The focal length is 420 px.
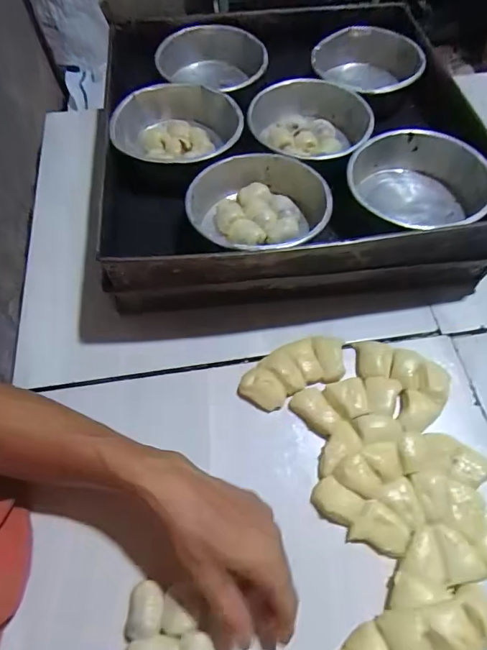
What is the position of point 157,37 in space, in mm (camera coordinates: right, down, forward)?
(-149, -499, 724)

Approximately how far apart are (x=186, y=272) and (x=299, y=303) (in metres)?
0.162

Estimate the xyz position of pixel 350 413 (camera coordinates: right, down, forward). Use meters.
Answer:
(0.111, 0.091, 0.434)

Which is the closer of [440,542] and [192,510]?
[192,510]

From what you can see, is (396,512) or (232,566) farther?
(396,512)

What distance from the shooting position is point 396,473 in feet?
1.316

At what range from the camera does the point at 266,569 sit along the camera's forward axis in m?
0.305

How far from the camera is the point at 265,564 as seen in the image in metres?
0.306

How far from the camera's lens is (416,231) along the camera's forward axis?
423 mm

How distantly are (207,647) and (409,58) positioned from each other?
2.586 ft

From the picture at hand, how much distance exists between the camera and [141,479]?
1.035 feet

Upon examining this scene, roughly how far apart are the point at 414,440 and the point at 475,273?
0.224m

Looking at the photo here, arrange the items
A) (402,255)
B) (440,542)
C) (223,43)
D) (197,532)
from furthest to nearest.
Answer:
(223,43)
(402,255)
(440,542)
(197,532)

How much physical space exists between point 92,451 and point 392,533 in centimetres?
27.2

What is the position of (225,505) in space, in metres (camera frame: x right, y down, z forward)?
(-0.014, 0.139, 0.322)

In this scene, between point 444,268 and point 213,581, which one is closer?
point 213,581

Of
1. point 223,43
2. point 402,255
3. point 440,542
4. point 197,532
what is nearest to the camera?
point 197,532

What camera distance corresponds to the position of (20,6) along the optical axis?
1585 mm

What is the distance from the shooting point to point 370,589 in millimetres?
467

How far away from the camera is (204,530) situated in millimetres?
303

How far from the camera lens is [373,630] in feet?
1.126

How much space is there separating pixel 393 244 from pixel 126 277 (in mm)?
277

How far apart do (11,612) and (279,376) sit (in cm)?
30.7
